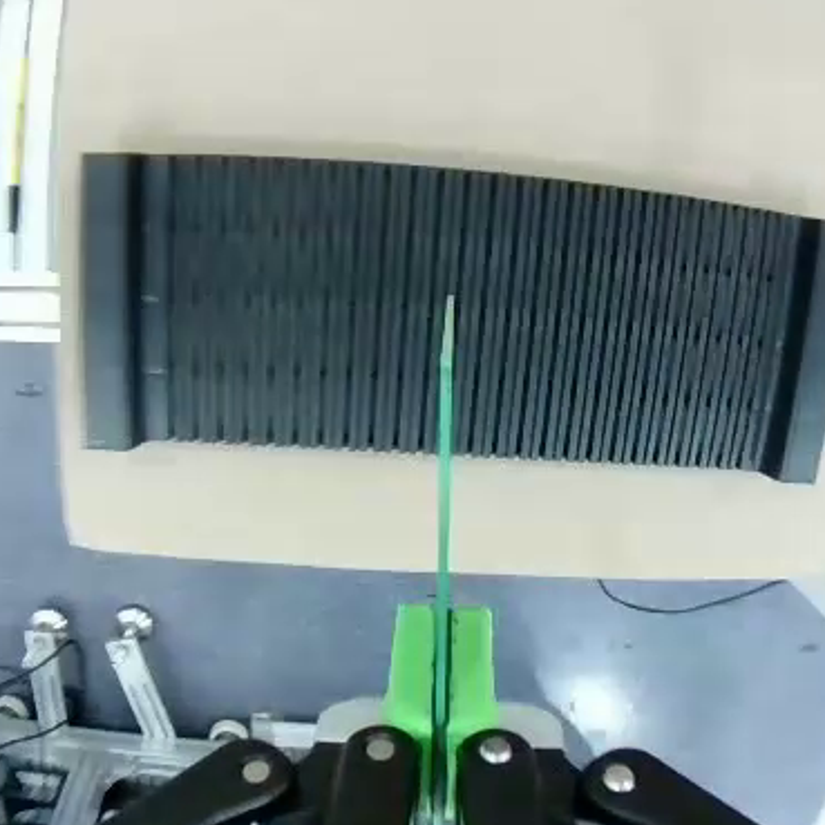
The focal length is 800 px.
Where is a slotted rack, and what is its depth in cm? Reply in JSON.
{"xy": [472, 316], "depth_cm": 48.4}
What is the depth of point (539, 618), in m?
1.62
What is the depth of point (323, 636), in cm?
158.7
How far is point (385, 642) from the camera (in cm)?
160.4
